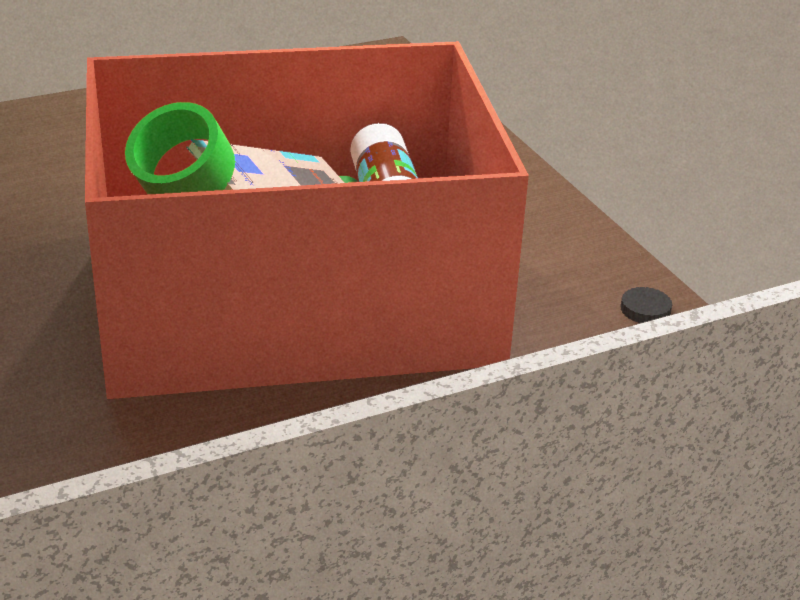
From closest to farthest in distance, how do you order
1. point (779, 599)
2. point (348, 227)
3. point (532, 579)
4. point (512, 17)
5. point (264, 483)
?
point (264, 483) < point (532, 579) < point (348, 227) < point (779, 599) < point (512, 17)

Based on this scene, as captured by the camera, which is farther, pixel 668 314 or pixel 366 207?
pixel 668 314

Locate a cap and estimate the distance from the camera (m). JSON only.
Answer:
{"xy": [645, 304], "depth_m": 1.449}

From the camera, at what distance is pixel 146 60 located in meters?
1.43

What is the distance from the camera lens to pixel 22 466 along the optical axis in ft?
4.01

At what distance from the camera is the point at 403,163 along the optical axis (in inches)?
56.21

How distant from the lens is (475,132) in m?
1.41

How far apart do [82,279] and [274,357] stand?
285mm

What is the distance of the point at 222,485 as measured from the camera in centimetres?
94.7

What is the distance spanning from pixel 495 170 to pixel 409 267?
143 millimetres

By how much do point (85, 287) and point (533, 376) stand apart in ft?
2.03

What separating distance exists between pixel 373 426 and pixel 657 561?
391 mm

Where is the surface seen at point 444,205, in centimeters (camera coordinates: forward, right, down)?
(124.8, 4.1, -8.7)

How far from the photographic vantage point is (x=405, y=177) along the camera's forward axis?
140.1cm

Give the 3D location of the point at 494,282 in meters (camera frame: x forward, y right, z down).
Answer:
(1.309, 0.091, -0.017)

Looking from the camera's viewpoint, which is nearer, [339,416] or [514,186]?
[339,416]

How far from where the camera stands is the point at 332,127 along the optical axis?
1.51 m

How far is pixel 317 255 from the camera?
4.115 feet
